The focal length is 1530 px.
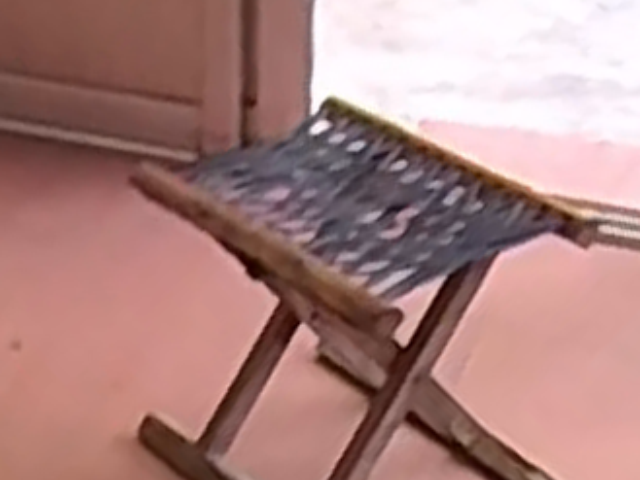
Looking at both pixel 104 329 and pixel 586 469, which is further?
pixel 104 329

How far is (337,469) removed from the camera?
4.324 feet

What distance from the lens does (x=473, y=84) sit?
8.181ft

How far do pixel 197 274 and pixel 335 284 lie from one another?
0.495 metres

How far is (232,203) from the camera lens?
131.4cm

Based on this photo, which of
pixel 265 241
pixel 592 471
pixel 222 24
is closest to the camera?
pixel 265 241

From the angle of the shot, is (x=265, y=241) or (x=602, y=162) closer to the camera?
(x=265, y=241)

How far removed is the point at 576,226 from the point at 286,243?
23.7 centimetres

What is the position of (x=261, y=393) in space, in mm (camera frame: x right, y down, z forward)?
(-56, 146, 1449)

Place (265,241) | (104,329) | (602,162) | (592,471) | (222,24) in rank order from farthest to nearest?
(602,162) > (222,24) > (104,329) > (592,471) > (265,241)

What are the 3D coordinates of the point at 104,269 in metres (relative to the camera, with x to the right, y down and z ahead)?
(-0.241, 0.033, 1.691)

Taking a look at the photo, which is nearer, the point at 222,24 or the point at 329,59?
the point at 222,24

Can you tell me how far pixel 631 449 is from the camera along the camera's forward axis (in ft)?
4.723

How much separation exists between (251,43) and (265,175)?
536mm

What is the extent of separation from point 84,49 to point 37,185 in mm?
189

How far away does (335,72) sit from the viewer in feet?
8.065

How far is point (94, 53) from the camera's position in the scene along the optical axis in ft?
6.235

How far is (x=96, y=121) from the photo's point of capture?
1922 millimetres

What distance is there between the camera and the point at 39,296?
1.658 meters

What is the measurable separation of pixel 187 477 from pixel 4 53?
74.1 cm

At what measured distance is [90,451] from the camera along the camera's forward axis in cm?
142.9

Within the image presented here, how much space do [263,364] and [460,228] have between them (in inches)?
10.04

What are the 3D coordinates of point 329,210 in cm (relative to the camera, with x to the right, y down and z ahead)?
(0.8, -2.5, 132.1)
